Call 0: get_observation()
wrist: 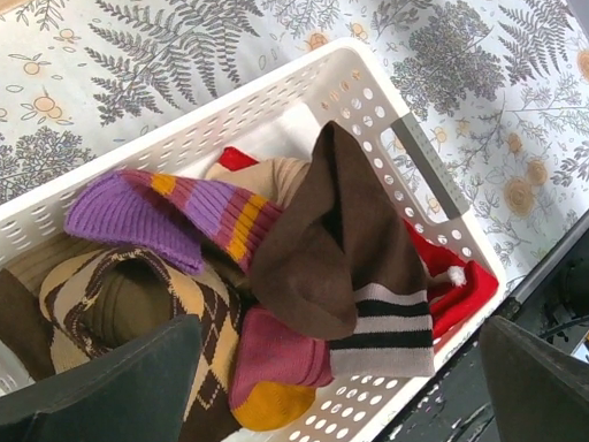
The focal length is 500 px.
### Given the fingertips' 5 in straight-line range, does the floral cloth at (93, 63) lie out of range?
Yes

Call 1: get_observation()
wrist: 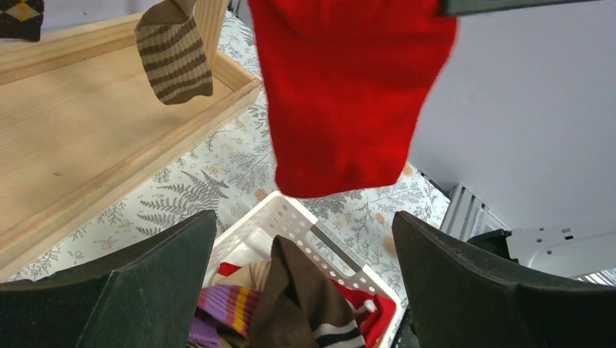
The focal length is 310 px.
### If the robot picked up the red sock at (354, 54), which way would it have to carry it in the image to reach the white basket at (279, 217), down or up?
down

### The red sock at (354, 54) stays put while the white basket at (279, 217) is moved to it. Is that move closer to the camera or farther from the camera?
closer

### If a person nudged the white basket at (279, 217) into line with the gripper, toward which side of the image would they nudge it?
right

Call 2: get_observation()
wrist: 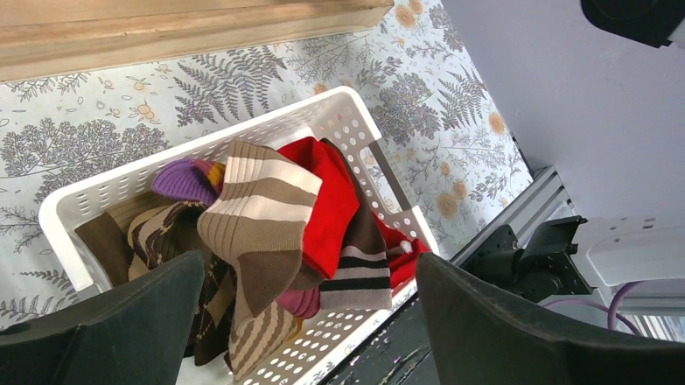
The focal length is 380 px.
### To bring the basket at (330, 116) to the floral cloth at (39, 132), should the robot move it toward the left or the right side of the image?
left

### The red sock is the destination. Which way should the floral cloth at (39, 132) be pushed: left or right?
right

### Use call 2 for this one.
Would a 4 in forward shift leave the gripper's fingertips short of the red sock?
Yes

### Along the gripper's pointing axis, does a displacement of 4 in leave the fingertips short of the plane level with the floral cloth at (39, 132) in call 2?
Yes

